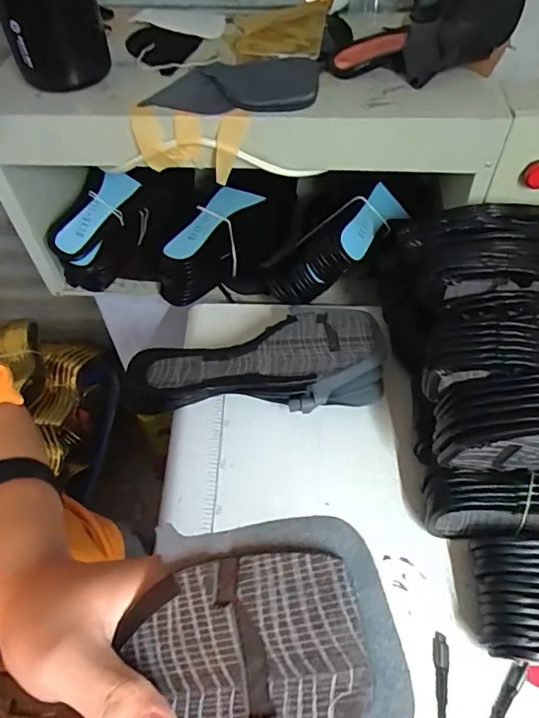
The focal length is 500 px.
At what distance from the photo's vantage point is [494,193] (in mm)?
563

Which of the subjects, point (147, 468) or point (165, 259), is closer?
point (165, 259)

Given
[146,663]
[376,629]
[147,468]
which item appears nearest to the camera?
[376,629]

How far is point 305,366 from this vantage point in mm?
538

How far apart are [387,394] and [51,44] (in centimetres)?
52.4

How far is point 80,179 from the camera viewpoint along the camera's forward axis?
690 millimetres

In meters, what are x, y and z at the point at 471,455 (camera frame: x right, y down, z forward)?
(0.173, 0.083, 0.427)

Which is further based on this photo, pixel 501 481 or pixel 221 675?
pixel 501 481

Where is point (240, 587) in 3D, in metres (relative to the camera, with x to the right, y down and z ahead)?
(-0.012, 0.097, 0.211)

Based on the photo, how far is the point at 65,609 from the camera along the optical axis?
0.225 metres

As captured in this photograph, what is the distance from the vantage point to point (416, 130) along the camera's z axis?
0.507 m

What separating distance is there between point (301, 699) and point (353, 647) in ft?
0.097

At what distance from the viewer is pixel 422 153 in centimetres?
52.4

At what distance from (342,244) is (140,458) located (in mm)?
862

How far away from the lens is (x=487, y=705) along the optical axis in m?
0.407

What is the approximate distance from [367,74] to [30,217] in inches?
18.24

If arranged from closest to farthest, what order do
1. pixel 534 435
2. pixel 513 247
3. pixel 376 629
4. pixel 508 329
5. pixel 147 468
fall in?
1. pixel 376 629
2. pixel 534 435
3. pixel 508 329
4. pixel 513 247
5. pixel 147 468

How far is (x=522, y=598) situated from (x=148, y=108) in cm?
58.7

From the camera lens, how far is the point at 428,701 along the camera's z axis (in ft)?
1.349

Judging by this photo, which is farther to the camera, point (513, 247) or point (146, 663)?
point (513, 247)

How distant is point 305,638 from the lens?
0.643 ft

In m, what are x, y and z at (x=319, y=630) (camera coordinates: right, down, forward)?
(0.020, 0.106, 0.194)

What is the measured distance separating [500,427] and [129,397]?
14.49 inches
